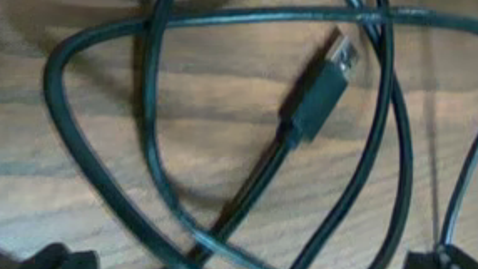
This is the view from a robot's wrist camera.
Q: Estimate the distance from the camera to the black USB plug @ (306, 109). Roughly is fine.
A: About 19 centimetres.
